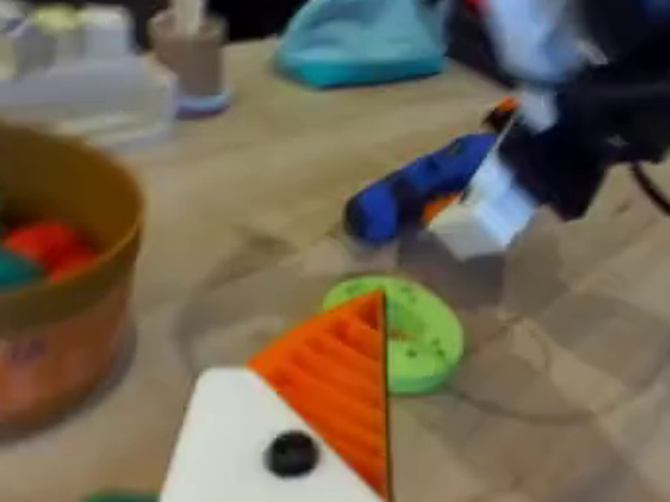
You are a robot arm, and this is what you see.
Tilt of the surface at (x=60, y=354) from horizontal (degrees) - 84°
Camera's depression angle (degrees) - 34°
